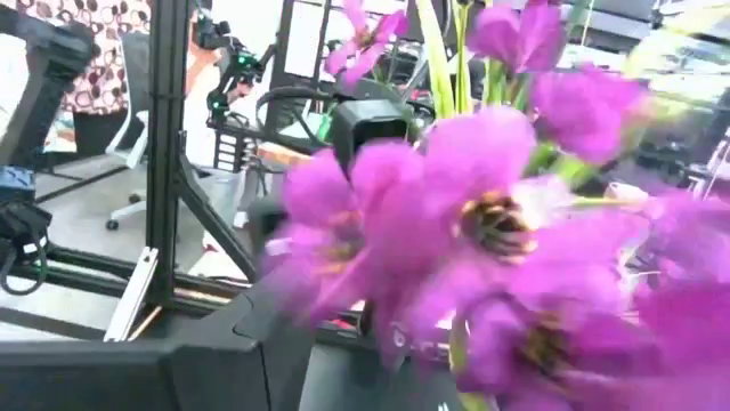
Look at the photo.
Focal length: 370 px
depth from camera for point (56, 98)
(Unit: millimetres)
578 mm
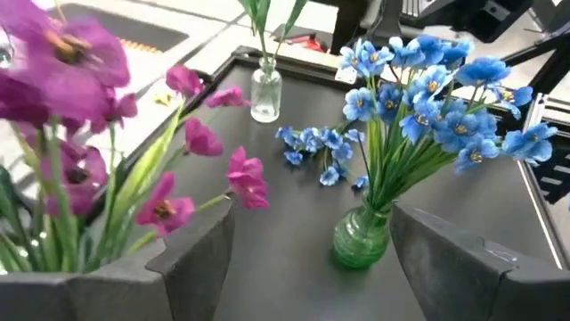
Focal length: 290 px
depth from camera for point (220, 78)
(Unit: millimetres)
728 mm
